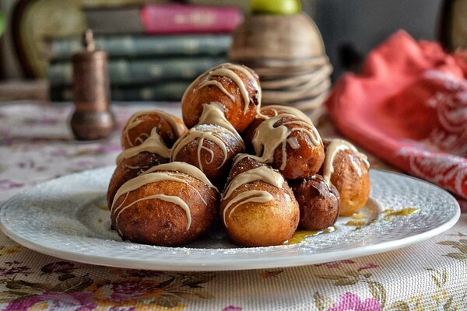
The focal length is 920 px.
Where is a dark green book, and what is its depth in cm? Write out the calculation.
Location: (146, 45)
Edges: (50, 50), (229, 43)
Apparent size = sqrt((229 - 50)^2 + (50 - 43)^2) = 179 px
True size: about 22.2 cm
Distance = focal length * true size / apparent size = 920 * 22.2 / 179 = 114.1 cm
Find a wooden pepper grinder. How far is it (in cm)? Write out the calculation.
Location: (91, 93)
Edges: (89, 29), (93, 139)
Apparent size = sqrt((93 - 89)^2 + (139 - 29)^2) = 110 px
True size: about 9.6 cm
Distance = focal length * true size / apparent size = 920 * 9.6 / 110 = 80.3 cm
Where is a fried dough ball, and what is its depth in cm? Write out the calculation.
Location: (165, 205)
Edges: (110, 218), (218, 193)
Apparent size = sqrt((218 - 110)^2 + (218 - 193)^2) = 111 px
True size: about 6.1 cm
Distance = focal length * true size / apparent size = 920 * 6.1 / 111 = 50.6 cm
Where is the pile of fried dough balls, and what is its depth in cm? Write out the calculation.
Location: (230, 168)
Edges: (114, 172), (368, 168)
Apparent size = sqrt((368 - 114)^2 + (172 - 168)^2) = 254 px
True size: about 14.7 cm
Distance = focal length * true size / apparent size = 920 * 14.7 / 254 = 53.2 cm
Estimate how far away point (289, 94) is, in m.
0.81
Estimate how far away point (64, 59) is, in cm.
109.9
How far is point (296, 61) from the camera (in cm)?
80.8
